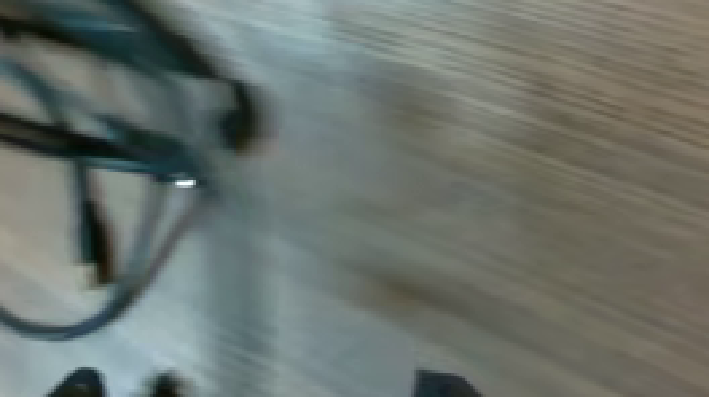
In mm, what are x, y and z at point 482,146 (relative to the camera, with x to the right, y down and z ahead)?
(43, -19, 304)

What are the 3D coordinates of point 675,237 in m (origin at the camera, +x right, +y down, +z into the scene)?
(0.096, 0.011, 0.277)

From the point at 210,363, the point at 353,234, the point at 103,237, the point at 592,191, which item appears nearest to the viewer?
the point at 592,191

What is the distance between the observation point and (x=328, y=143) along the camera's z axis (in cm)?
33.2

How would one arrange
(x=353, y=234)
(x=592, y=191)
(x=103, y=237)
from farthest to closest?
(x=103, y=237)
(x=353, y=234)
(x=592, y=191)

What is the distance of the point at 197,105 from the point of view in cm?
36.1

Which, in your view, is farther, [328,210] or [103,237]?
[103,237]

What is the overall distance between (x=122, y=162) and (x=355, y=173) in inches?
4.65

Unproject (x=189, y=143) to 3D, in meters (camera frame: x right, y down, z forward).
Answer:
(-0.070, -0.024, 0.364)

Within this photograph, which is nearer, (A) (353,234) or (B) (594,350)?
(B) (594,350)

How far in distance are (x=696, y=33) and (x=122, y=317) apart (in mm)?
260

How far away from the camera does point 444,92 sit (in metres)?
0.309

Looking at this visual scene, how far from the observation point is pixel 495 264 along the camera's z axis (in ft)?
1.000

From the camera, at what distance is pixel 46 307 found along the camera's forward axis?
411 millimetres

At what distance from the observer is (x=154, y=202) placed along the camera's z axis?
0.376 meters

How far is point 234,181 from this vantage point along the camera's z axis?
354mm

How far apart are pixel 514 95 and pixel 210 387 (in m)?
0.175

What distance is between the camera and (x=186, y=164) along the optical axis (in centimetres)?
36.5

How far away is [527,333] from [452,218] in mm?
45

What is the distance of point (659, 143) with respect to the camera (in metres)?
0.277

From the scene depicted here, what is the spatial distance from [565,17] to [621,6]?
0.058 ft
